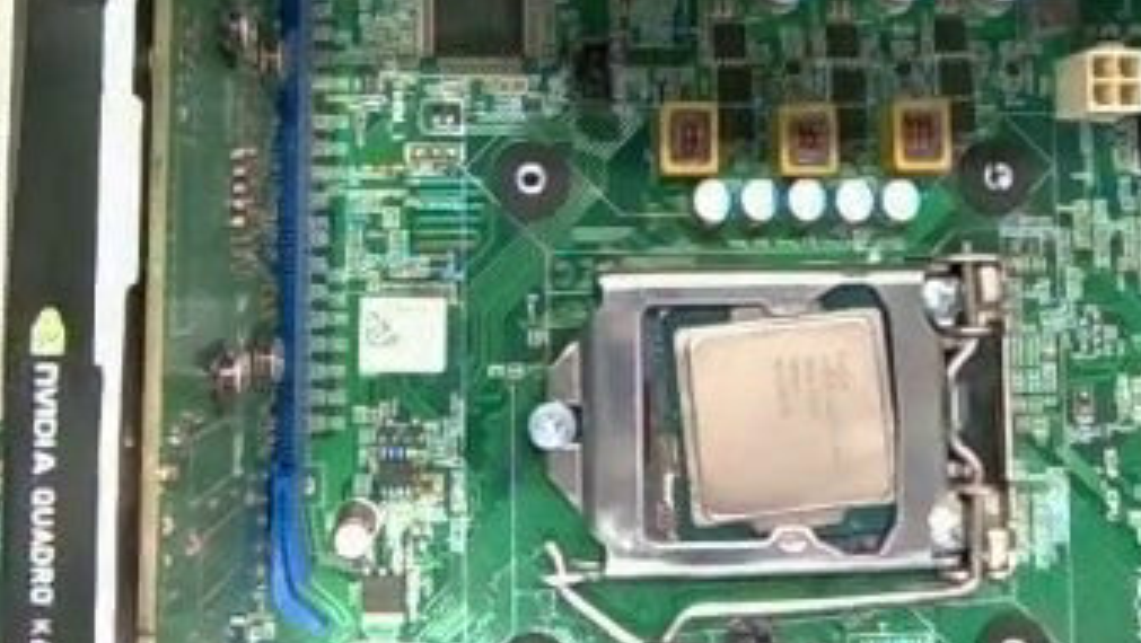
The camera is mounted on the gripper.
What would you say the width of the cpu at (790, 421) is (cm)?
Somewhere near 3.2cm.

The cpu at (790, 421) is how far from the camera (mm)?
Approximately 205mm.

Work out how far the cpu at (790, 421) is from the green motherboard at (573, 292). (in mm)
Just about 39mm.

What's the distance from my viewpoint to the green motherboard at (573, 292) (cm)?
It's roughly 21.0cm from the lens.

